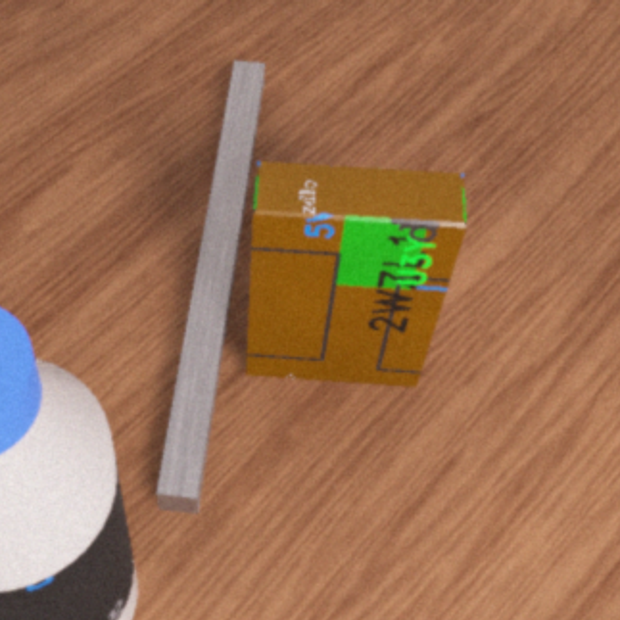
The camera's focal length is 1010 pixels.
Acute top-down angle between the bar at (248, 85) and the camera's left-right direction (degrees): 86 deg
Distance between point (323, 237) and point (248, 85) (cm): 14.3 cm
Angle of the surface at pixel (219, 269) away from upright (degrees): 90 deg
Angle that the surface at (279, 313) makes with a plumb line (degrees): 0 deg
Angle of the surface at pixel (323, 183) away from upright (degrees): 90 deg
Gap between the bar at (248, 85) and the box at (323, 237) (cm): 0.8 cm
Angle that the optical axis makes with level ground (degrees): 54 deg
